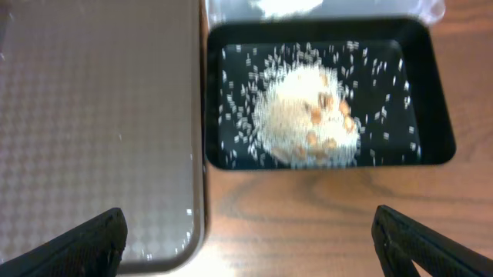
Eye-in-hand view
Question: left/right distance from the fingertips to the black tray seen at 396,41
Roughly is fine. Tell me briefly.
Answer: Roughly 20 centimetres right.

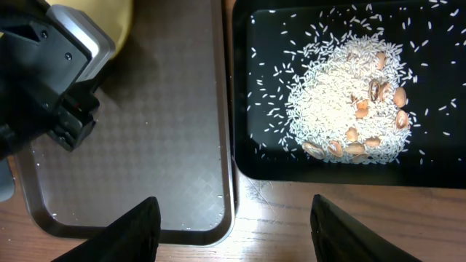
Question: left/right distance from the fingertips to the black tray seen at 439,87
Roughly is fine. Tell me briefly.
Answer: Roughly 21 centimetres right.

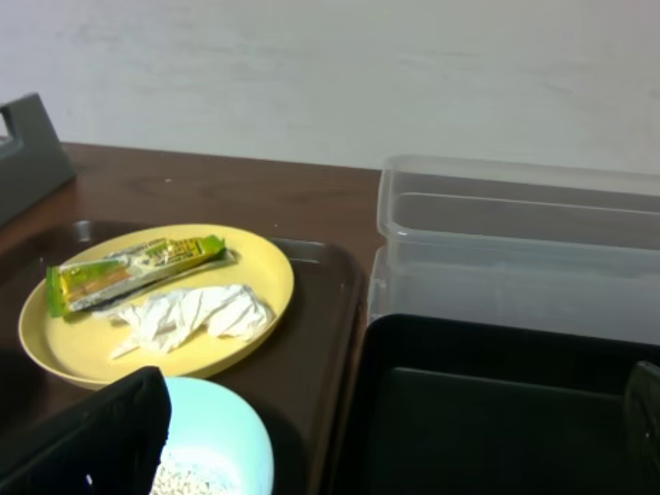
Question: left/right distance from the fingertips to the snack wrapper seen at 86,283
Roughly is fine. Tell me briefly.
Answer: Roughly 23 centimetres left.

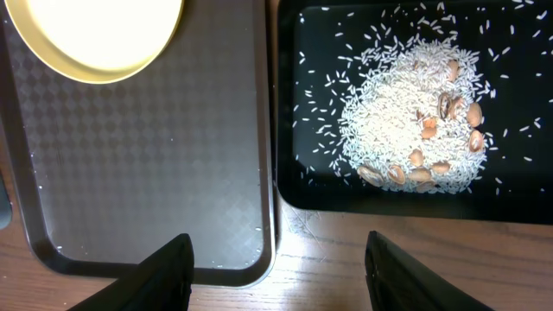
Question: left/right distance from the fingertips to the black tray seen at 519,104
Roughly is fine. Tell me briefly.
Answer: Roughly 21 centimetres right.

